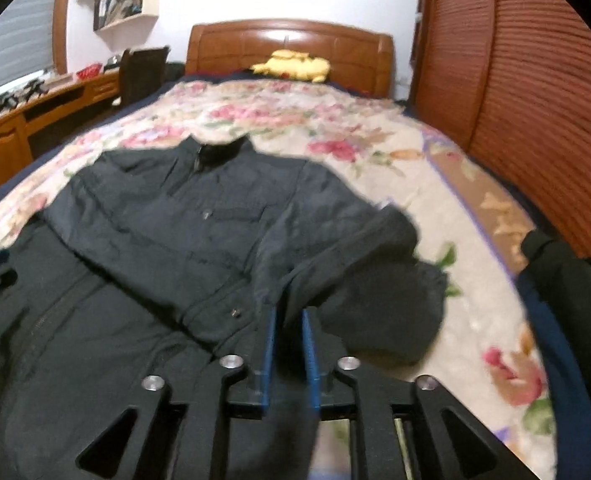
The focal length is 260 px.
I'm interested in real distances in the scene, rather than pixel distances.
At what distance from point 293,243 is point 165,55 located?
5.523 feet

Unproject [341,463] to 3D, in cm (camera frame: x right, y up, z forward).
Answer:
(3.2, -14.8, 12.1)

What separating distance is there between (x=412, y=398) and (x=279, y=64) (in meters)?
1.660

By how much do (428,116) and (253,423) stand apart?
141.5 centimetres

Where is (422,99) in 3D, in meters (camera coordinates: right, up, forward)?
(0.708, 0.781, 1.146)

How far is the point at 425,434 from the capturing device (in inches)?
1.81

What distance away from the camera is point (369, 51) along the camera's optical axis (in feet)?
4.439

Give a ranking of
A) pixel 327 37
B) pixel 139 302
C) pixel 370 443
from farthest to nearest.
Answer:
pixel 327 37 > pixel 139 302 > pixel 370 443

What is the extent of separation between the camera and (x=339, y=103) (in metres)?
1.118

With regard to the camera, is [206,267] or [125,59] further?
[125,59]

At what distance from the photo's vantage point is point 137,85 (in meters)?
1.039

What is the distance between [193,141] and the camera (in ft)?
1.576

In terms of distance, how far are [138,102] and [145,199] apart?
114.9cm

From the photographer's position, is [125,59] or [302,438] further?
[125,59]

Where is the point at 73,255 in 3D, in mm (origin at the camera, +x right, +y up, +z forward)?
(-274, -17, 230)

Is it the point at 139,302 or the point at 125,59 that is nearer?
the point at 139,302

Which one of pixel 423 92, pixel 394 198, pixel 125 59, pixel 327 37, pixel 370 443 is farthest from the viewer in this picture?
pixel 327 37

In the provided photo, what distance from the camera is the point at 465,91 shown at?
727 millimetres

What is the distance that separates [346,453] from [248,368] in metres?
0.128

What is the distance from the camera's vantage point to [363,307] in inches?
6.49

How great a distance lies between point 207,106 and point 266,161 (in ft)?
2.284

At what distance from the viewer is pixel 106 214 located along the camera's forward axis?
0.954 ft

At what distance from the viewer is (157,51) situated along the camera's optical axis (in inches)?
40.81
